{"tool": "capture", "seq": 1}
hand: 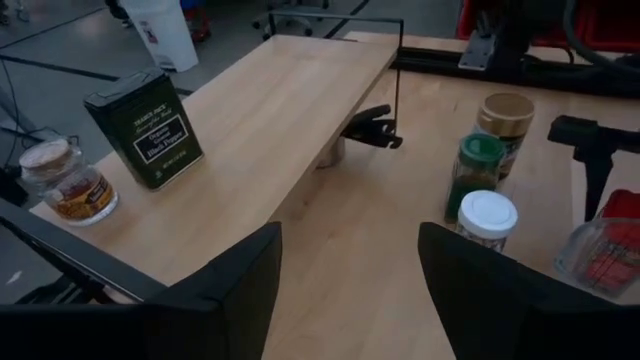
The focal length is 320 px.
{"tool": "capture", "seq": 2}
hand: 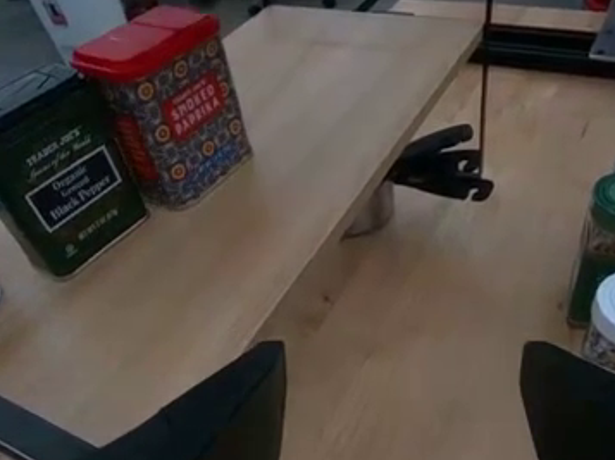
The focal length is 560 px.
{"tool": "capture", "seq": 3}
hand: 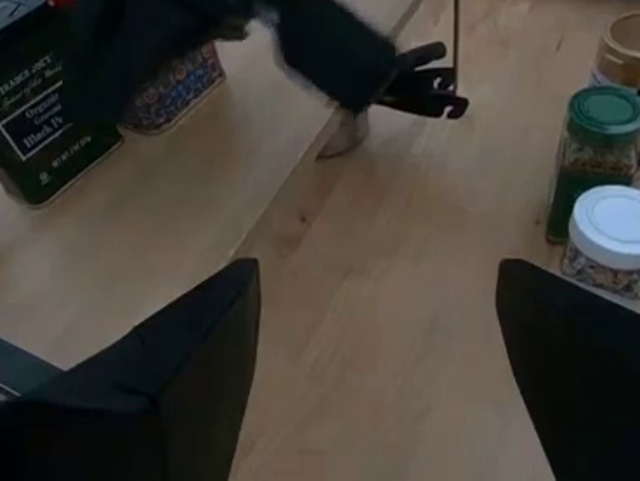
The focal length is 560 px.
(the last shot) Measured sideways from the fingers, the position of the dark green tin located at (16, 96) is 15 centimetres left.
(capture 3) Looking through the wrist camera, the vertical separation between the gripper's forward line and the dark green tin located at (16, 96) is 1 centimetre up.
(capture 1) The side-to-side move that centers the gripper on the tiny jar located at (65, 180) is 20 centimetres left.
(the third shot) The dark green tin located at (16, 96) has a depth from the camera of 24 centimetres.
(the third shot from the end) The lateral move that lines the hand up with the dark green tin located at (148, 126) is 14 centimetres left.
